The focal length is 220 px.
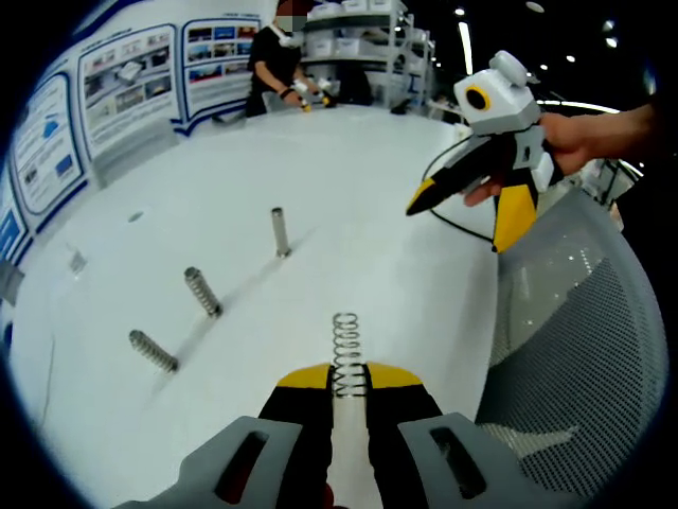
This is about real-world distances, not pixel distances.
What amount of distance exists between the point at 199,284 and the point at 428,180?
241mm

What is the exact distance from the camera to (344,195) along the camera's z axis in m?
0.34

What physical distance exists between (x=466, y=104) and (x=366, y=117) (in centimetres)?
97.3

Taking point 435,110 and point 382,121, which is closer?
point 382,121

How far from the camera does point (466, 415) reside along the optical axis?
4.98 inches

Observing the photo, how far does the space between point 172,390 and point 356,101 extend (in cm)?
236.9

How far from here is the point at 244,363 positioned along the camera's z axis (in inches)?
6.16

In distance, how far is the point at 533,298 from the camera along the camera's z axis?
184 mm

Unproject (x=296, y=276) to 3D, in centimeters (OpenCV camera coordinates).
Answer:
(-4.7, 1.7, 22.5)

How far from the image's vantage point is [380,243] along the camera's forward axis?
10.46 inches

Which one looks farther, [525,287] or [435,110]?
[435,110]

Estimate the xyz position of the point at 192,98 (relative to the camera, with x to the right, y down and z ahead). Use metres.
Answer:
(-1.394, -1.496, 1.320)

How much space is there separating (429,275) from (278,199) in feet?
0.80

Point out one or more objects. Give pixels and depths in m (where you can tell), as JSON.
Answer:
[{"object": "person", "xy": [277, 54]}, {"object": "table", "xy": [371, 211], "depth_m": 0.316}]

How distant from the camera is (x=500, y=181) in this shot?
0.610 feet

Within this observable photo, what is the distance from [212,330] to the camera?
0.17 meters

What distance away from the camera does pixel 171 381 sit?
13.1cm

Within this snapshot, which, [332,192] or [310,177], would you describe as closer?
[332,192]
